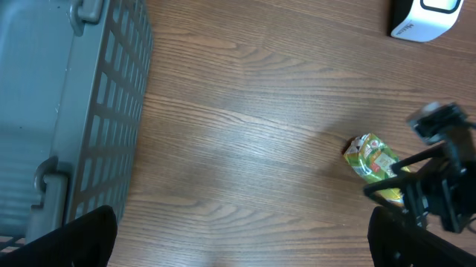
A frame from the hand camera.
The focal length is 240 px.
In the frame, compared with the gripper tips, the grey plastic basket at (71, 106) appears higher.
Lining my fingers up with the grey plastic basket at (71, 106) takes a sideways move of 4.7 inches to the left.
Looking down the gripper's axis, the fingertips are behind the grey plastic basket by 3.6 inches.
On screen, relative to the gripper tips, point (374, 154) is higher.
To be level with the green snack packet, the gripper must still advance 10.9 inches.
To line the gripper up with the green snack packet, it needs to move 8.6 inches to the right.
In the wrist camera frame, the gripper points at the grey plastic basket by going up.
